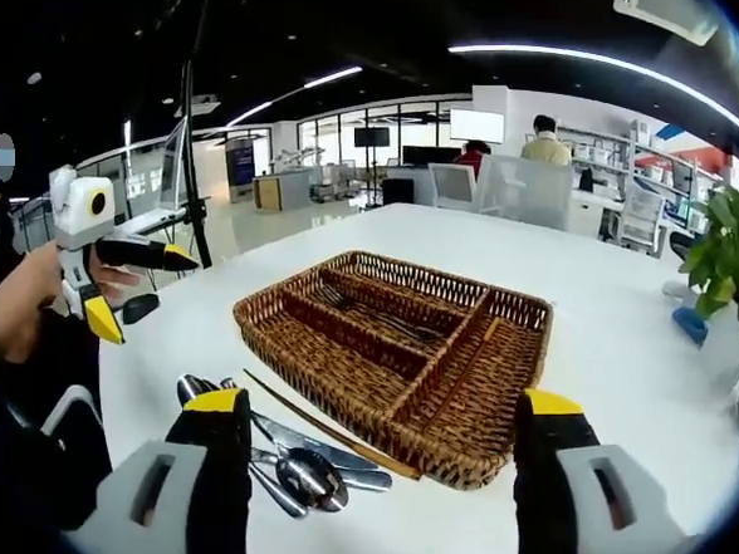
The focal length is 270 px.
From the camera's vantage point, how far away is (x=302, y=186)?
15.367ft

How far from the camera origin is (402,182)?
397.6cm

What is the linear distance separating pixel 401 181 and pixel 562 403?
4.22 meters

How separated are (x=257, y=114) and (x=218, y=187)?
76.78 inches

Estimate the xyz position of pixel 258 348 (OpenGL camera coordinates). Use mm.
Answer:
(-134, -86, -292)

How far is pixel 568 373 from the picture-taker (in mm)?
238

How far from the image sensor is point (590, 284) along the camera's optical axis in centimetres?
42.2

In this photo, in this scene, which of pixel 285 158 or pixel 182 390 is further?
pixel 285 158

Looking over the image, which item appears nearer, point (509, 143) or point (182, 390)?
point (182, 390)

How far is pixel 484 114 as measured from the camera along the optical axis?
7.406 ft

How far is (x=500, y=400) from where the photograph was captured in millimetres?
223

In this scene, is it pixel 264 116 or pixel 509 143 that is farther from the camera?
pixel 264 116

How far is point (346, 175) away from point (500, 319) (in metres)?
5.43

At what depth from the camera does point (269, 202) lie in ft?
15.30

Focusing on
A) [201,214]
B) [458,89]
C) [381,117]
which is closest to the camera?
[201,214]

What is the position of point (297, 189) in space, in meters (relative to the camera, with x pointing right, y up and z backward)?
(-1.345, 1.626, -4.625)

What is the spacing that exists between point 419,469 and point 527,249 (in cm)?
61.7

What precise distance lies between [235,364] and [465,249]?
21.35 inches

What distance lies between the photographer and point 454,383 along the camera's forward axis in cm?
25.2

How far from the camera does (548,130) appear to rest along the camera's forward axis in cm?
153.3

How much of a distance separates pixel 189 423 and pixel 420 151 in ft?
16.07

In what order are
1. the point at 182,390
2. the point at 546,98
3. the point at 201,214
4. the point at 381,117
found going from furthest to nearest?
the point at 381,117, the point at 546,98, the point at 201,214, the point at 182,390

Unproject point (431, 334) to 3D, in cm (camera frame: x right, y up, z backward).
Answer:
(7.8, -7.3, -32.3)
